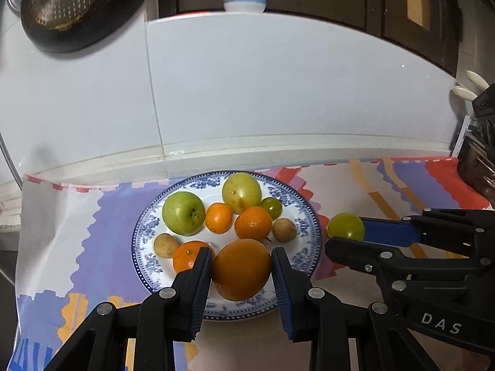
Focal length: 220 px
The patterned cloth at x=75, y=263 is the target. Which way does the plate at x=155, y=270 have to move in the image to reach it, right or left?
A) left
B) right
A
pick one, left or right: which side of the patterned cloth at x=75, y=263 is the orange at x=240, y=272 on in the picture?
A) left
B) right
B
In the image, does the green apple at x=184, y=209 appear up or down from the orange at x=240, y=272?
A) down
B) up
B
Consider the green apple. Is the patterned cloth at x=75, y=263 to its right or its left in the image?
A) right
B) left
B
